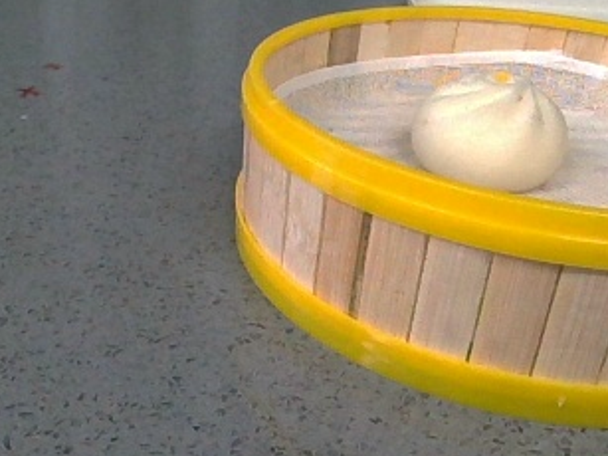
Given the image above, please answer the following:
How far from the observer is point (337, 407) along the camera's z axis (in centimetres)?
22.7

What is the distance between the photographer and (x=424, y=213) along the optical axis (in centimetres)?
21.3

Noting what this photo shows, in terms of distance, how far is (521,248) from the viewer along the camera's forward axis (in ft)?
0.674

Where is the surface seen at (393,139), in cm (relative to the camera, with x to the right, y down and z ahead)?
(3.7, -3.6, 33.8)

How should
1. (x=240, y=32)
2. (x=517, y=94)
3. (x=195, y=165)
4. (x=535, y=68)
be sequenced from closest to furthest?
1. (x=517, y=94)
2. (x=195, y=165)
3. (x=535, y=68)
4. (x=240, y=32)

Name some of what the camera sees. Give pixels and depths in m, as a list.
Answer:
- cream-white bun (490, 133): 0.289 m
- yellow-rimmed wooden steamer basket (535, 306): 0.213 m

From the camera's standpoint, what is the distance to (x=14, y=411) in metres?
0.212

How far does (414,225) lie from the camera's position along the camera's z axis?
21.7 centimetres

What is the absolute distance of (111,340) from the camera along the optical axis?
9.63 inches

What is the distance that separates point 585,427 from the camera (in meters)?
0.228

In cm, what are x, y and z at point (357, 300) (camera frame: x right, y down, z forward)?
(1.6, 2.2, 23.8)

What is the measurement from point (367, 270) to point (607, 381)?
0.072 meters

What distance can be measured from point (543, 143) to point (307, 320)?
0.112m

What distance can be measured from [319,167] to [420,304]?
0.048 metres

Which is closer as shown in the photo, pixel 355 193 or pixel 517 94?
pixel 355 193

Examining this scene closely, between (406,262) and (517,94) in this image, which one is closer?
(406,262)

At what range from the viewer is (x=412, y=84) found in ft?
1.272

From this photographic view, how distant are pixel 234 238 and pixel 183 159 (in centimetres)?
7.9
